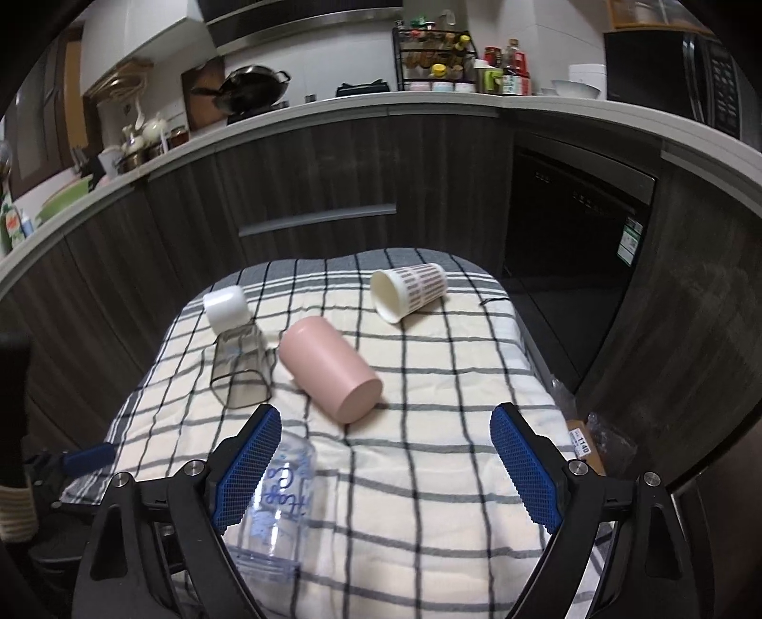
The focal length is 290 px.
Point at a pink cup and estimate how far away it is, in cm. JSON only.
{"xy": [331, 374], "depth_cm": 27.2}
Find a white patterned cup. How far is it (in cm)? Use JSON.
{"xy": [410, 291], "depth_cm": 37.2}
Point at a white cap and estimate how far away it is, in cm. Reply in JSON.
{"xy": [225, 304], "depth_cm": 38.9}
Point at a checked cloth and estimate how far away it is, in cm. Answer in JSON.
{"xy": [429, 476], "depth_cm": 24.0}
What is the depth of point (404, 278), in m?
0.373
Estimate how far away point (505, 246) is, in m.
1.017
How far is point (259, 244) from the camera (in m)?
1.014
